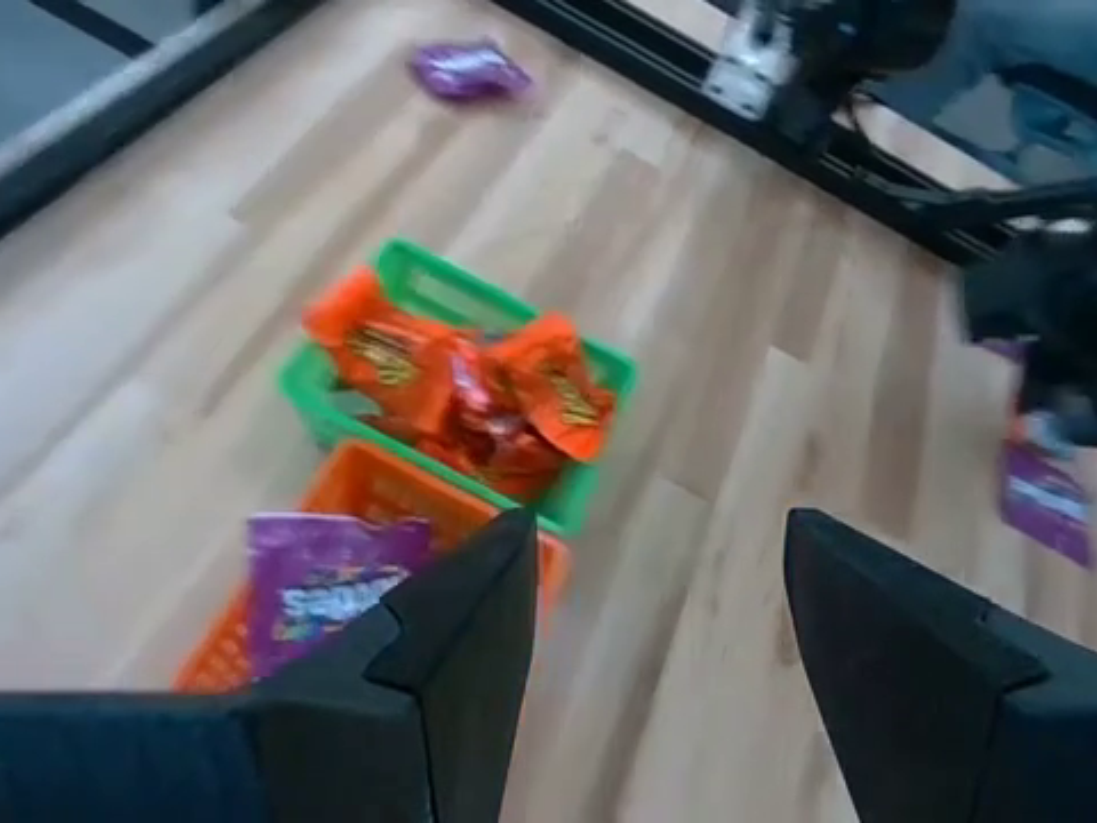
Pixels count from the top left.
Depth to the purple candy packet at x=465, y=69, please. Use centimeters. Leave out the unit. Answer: 55.4
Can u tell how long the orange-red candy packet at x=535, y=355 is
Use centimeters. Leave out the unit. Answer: 7.6
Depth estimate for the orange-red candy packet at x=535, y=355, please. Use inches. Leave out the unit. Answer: 14.8
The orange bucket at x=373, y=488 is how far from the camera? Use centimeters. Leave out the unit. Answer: 34.5
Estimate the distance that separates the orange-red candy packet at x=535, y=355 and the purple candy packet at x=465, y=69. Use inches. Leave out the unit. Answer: 11.8
